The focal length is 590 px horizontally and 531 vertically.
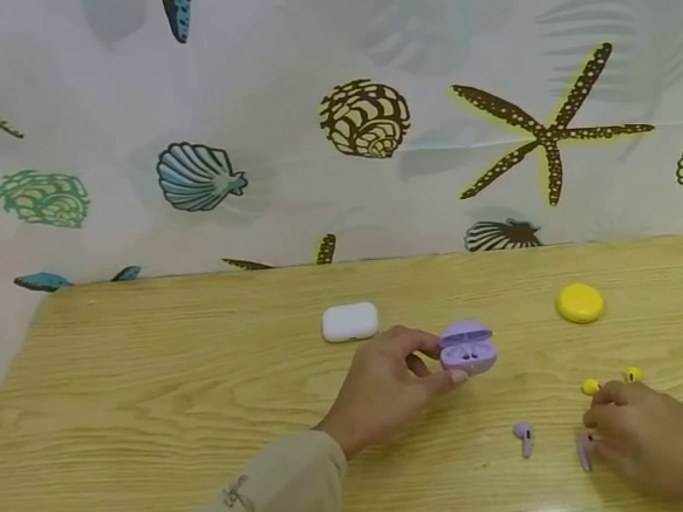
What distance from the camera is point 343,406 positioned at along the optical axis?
18.13 inches

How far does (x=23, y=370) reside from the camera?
0.685 metres

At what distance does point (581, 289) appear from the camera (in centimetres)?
59.8

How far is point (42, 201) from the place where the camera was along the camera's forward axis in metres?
0.655

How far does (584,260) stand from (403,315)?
0.223 m

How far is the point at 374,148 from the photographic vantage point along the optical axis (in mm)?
562

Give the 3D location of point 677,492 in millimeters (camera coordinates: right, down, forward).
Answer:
(249, 196, 423)

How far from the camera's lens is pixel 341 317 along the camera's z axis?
0.638 metres

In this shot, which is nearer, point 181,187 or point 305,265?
point 181,187

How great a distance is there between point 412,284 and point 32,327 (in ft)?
1.408

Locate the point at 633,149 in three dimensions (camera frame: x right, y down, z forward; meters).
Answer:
(0.293, -0.117, 0.548)

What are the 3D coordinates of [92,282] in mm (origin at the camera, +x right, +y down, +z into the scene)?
(-288, 32, 754)

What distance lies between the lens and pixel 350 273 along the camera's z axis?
2.317 feet

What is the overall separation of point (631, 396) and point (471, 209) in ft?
0.878

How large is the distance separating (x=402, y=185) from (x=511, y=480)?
32.0cm

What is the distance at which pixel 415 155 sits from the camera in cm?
56.7

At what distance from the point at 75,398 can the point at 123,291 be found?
14.4 cm

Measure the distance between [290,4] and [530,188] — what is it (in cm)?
31.6

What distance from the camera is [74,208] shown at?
66.3 centimetres
